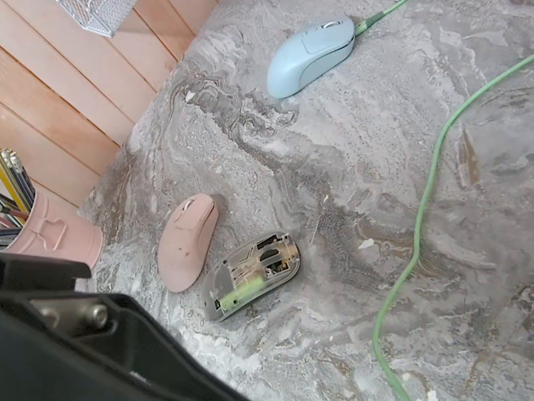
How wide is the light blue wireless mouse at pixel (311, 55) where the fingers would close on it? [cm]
5.2 cm
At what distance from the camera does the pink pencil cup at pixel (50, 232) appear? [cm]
51.3 cm
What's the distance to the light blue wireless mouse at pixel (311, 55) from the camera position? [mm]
412 mm
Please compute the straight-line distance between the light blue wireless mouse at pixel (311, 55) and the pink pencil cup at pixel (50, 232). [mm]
386 mm
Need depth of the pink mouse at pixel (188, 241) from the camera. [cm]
41.1 cm
